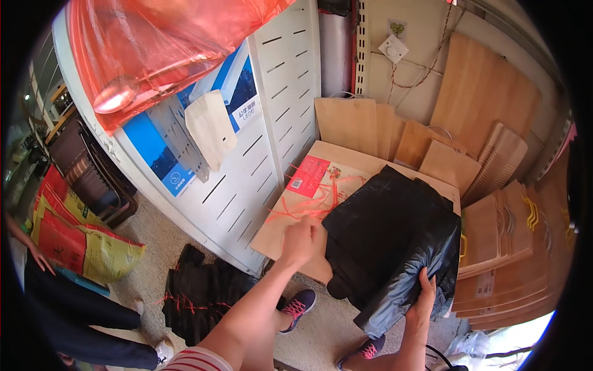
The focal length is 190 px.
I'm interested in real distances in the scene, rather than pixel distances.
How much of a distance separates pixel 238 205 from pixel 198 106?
313 millimetres

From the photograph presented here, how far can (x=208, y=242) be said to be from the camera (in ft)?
1.369

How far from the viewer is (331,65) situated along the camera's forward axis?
0.653m

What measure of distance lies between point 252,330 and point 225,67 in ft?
1.690

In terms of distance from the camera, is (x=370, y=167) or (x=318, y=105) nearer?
(x=370, y=167)

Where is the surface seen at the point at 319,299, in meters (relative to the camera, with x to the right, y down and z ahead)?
(0.124, 0.520, 0.745)

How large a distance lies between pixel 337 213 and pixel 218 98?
42.9 cm

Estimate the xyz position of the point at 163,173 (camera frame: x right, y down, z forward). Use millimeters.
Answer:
(-227, -20, 276)

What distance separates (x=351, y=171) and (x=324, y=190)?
0.134 m

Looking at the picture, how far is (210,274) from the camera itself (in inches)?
24.94

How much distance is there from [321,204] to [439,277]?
448 millimetres

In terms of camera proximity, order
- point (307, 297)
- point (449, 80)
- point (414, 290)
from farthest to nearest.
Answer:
point (307, 297) > point (449, 80) > point (414, 290)

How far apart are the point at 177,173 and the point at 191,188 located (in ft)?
0.168

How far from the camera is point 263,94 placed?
42.4 cm

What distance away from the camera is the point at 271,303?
0.327 meters

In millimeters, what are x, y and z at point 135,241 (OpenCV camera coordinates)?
(-1135, 411, 973)

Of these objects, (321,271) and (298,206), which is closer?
(321,271)

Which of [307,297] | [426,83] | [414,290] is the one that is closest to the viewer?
[414,290]

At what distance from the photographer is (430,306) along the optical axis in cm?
25.5

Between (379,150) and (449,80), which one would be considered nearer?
(449,80)

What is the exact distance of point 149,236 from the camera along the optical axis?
1009 millimetres

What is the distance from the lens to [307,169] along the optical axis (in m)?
0.697

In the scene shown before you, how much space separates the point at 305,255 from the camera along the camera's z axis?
397 mm
